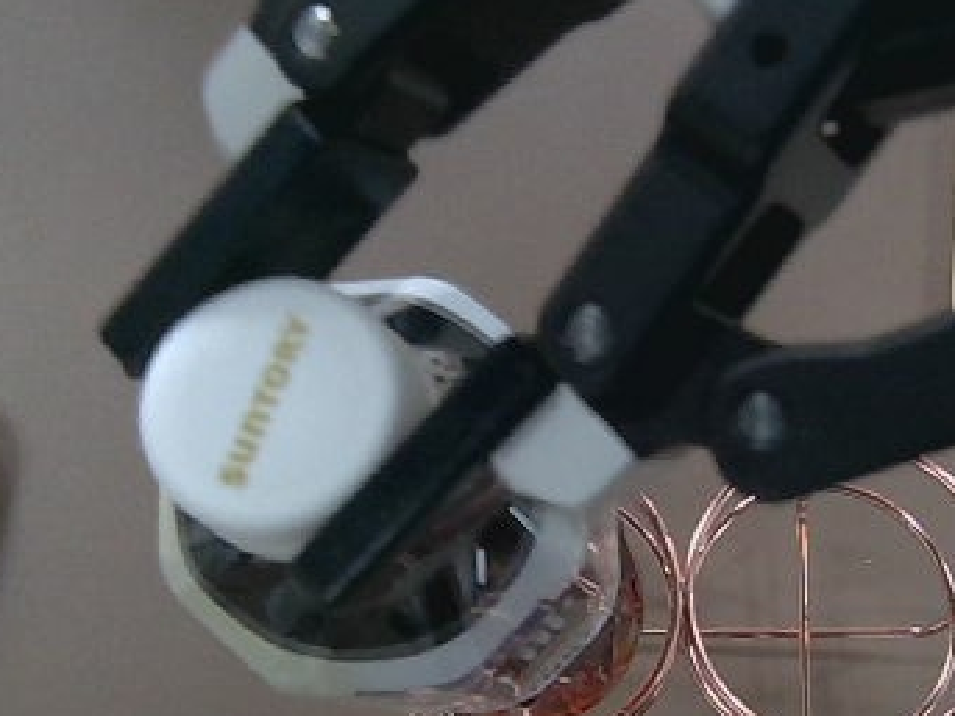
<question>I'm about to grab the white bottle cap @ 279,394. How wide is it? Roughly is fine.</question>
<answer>approx. 4 centimetres</answer>
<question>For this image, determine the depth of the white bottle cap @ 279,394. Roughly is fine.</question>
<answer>approx. 17 centimetres</answer>
